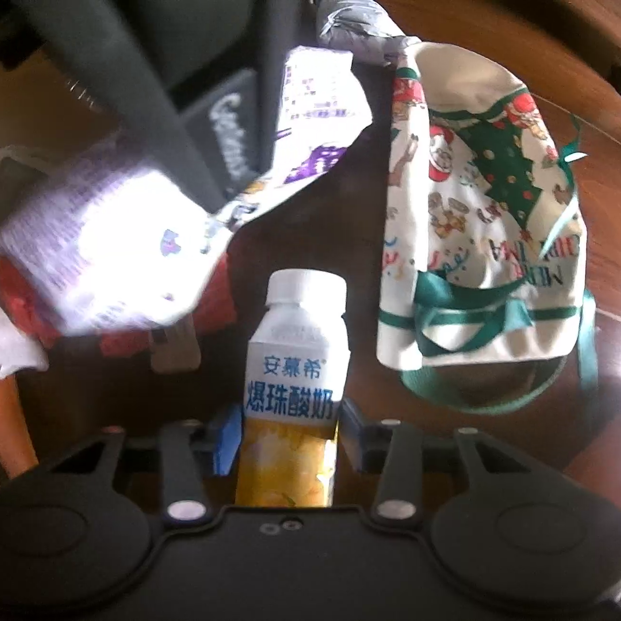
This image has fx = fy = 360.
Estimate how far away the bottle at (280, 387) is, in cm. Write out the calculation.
Actual span ≈ 3.6 cm
Edge pixels: (245, 384), (342, 393)
Span in the image = √((342 − 245)² + (393 − 384)²) = 97 px
Distance from the camera = focal length × actual span ÷ span in the image = 360 × 3.6 ÷ 97 = 13.4 cm
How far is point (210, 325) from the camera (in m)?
0.19
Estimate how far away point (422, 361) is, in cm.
17.7
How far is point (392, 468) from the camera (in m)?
0.07
